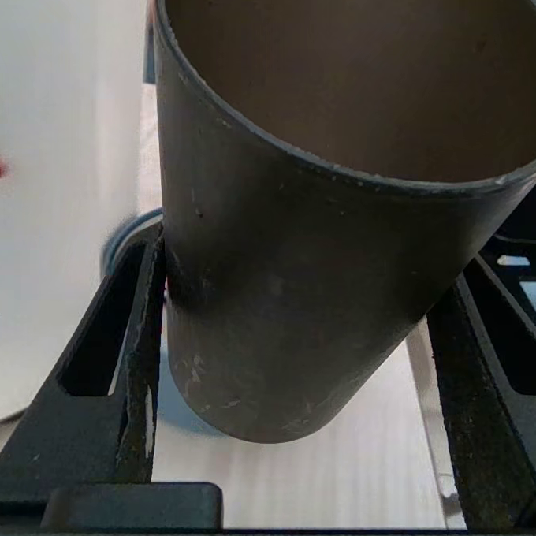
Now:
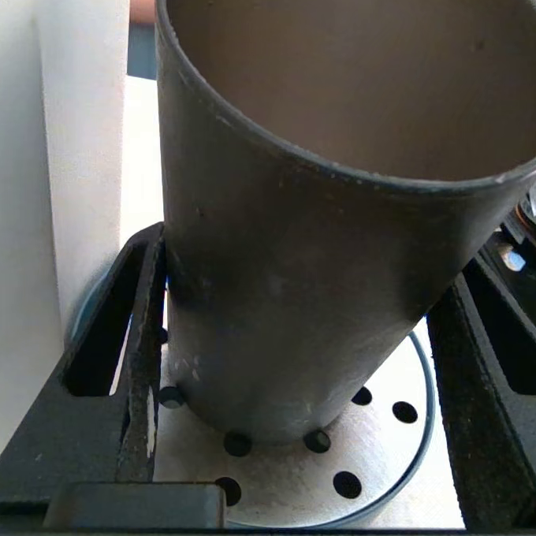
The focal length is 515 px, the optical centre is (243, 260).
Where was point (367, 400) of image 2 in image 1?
hidden
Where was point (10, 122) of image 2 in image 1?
[80, 123]
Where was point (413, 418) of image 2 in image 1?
hidden
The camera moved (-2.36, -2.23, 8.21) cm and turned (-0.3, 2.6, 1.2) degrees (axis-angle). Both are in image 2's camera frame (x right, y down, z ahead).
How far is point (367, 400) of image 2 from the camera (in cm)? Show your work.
In image 1: hidden, so can't triangulate
Depth ≈ 17.2 cm
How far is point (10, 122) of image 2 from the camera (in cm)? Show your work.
In image 1: (80, 123)
Lens distortion: small
Without the rotation = (80, 123) rotated by (0.3, -2.6, -1.2) degrees = (51, 122)
Shift in x = 51 - 10 = 41 px
Pixels from centre = 51 - 243 = -192 px
Depth = (focal length × move right - pixels from centre × move ahead) / shift = (515 × (-2.36) - (-192) × 8.21) / 41 = (-1215.4 - (-1576.32)) / 41 = 360.92 / 41 = 8.8 cm
